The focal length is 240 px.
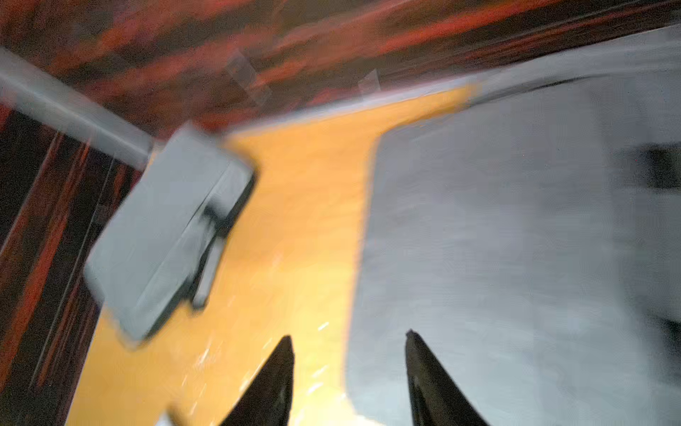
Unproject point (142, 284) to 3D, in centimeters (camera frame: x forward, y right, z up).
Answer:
(48.5, -40.1, -13.7)

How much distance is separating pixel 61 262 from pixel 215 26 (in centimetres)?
61.7

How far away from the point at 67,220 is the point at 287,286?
587 mm

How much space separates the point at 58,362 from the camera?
0.538 m

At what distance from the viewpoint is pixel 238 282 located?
1.457ft

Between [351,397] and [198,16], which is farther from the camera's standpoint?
[198,16]

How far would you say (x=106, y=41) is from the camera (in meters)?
0.417

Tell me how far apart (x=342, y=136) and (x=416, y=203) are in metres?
0.216

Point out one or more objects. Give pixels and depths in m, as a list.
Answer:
- bag (497, 240): 0.277 m

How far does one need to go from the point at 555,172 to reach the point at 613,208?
5.9 cm

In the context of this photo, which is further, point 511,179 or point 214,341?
point 214,341

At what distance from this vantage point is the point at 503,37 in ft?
1.183

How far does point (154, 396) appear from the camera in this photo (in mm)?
435

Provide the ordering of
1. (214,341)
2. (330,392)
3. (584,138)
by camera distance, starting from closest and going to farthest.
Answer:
(584,138) → (330,392) → (214,341)

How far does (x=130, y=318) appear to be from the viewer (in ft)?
1.553

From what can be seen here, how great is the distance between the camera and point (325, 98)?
49.6cm

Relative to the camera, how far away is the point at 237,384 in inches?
15.35

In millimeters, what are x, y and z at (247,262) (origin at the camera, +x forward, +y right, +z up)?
(450, -173, -89)
